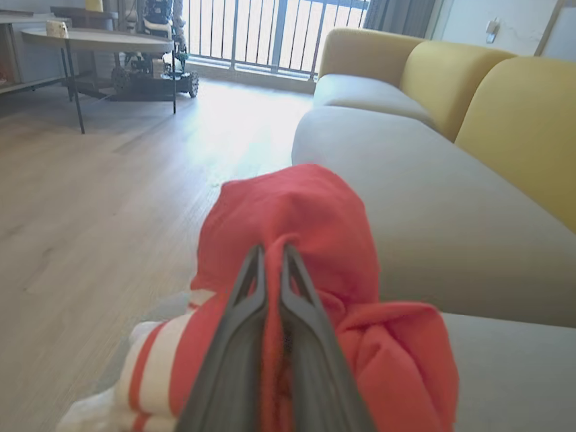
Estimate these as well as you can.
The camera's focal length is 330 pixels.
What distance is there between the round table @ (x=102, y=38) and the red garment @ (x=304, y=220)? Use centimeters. Roughly 216.2 cm in a straight line.
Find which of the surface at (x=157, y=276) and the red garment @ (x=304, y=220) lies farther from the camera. The surface at (x=157, y=276) is farther.
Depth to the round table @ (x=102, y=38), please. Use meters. The camera is 1.750 m from the round table @ (x=102, y=38).
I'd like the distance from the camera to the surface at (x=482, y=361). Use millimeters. About 348 mm from the camera.
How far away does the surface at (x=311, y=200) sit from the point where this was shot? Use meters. Roughly 0.119 m.
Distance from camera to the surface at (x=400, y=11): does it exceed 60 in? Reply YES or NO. YES
